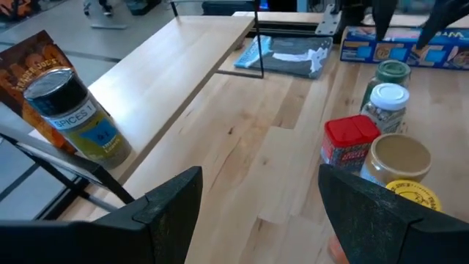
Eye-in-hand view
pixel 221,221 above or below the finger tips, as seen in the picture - below
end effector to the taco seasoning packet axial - 15.7 cm
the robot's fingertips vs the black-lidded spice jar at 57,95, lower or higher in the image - lower
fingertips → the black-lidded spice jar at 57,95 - 18.5 cm
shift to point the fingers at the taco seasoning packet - 21.8 cm left, 4.8 cm up
